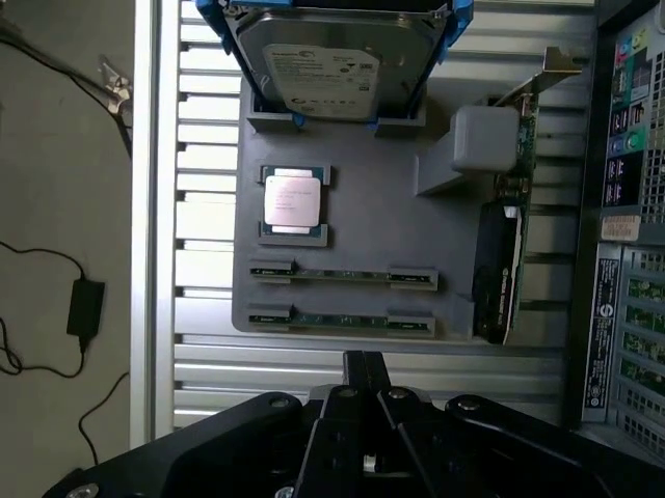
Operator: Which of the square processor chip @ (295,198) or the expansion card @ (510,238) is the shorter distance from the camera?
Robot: the expansion card
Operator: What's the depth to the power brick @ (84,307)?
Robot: 1238 millimetres
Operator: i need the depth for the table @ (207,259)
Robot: 340 millimetres
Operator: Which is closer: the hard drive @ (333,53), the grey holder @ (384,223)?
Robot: the hard drive
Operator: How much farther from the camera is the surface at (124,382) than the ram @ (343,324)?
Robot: 954 millimetres
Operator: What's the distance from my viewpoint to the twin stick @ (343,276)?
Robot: 315 millimetres
